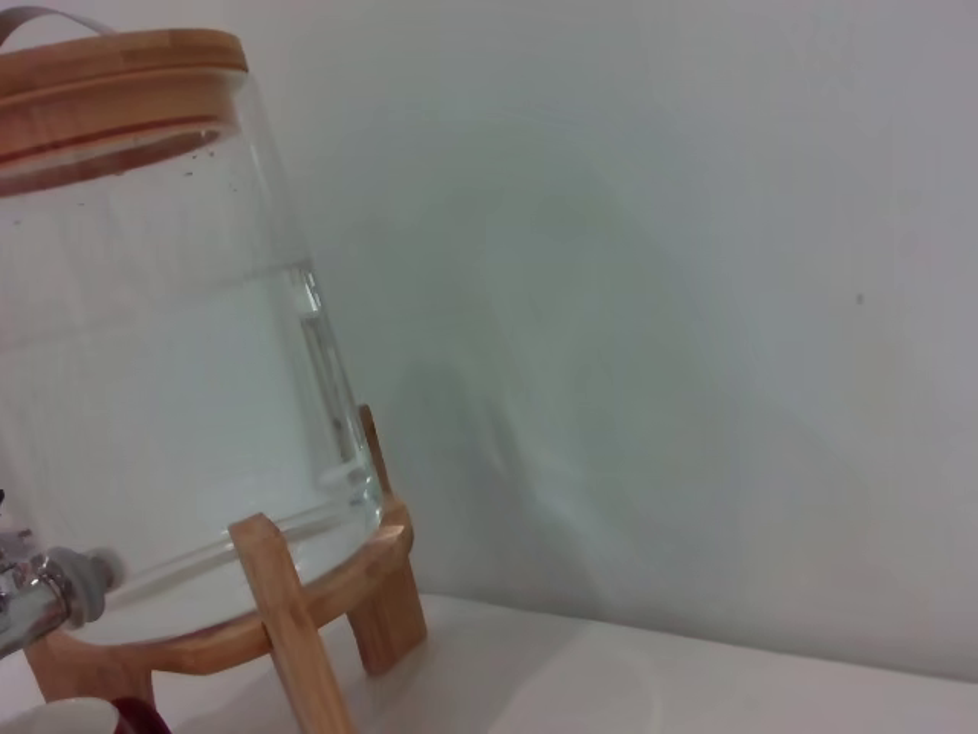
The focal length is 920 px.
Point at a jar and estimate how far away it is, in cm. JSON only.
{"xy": [178, 404], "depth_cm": 35.4}
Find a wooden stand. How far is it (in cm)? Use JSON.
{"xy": [372, 589], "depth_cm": 39.2}
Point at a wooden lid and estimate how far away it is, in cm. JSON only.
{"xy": [103, 106], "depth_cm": 32.7}
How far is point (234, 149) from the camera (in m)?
0.372
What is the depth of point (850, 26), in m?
0.334
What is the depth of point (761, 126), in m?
0.365
